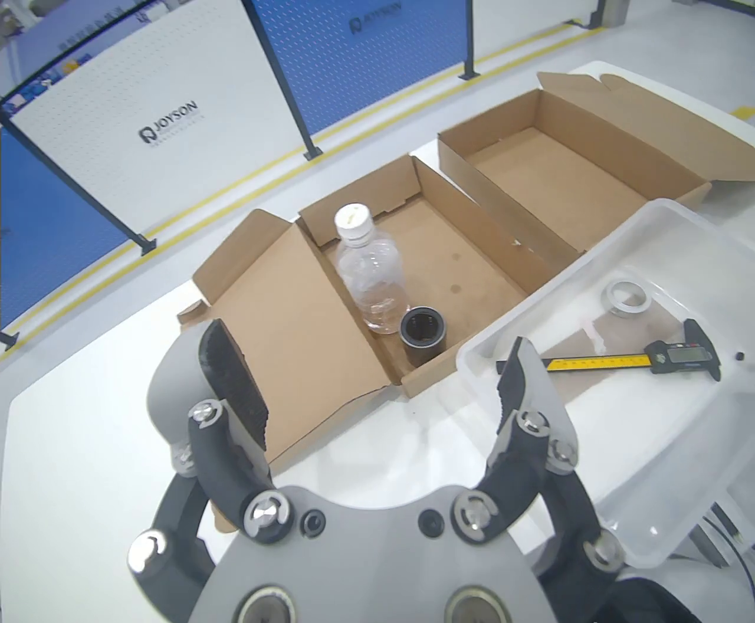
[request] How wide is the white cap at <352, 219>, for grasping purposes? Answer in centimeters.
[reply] 3.1 cm
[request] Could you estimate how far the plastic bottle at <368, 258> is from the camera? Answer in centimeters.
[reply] 26.9 cm
